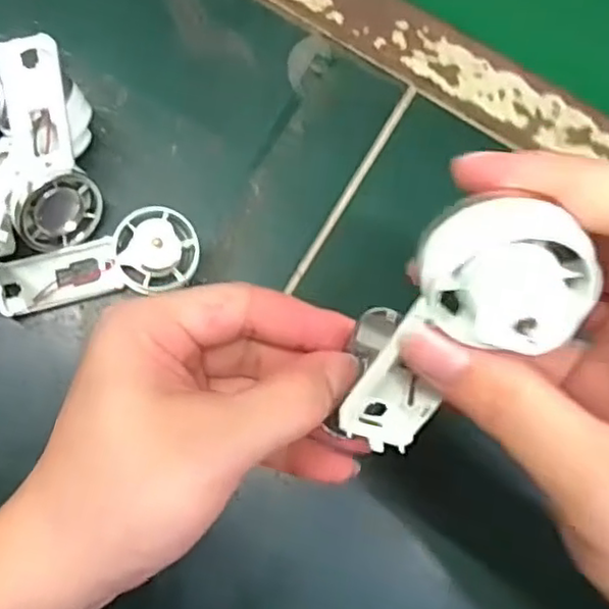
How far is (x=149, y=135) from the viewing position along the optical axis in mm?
312

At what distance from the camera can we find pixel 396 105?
1.127ft

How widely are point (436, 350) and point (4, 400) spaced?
0.20 m

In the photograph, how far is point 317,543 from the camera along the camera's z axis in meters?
0.32

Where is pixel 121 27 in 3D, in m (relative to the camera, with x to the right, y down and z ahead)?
(-0.093, -0.142, 0.312)

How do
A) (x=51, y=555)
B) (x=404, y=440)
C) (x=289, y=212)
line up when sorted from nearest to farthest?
(x=51, y=555), (x=404, y=440), (x=289, y=212)

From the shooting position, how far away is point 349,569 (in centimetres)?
32.2

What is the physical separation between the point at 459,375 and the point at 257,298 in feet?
0.23

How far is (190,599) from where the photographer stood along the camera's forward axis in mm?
296

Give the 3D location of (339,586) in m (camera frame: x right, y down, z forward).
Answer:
(0.012, 0.127, 0.319)

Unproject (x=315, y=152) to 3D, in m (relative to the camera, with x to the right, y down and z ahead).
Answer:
(0.003, -0.078, 0.334)

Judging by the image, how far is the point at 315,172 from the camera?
0.33 metres

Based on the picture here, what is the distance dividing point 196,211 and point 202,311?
103 mm

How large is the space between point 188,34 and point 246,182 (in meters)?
0.08

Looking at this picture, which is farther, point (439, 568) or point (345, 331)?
point (439, 568)

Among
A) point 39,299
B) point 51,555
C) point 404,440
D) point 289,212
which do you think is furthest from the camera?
point 289,212

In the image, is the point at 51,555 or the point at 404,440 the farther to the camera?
the point at 404,440

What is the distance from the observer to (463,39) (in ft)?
1.18

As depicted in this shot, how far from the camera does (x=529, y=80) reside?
361 millimetres

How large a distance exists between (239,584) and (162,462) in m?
0.13

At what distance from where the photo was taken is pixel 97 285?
0.29m

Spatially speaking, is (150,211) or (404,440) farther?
(150,211)

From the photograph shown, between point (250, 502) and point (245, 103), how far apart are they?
0.19 m
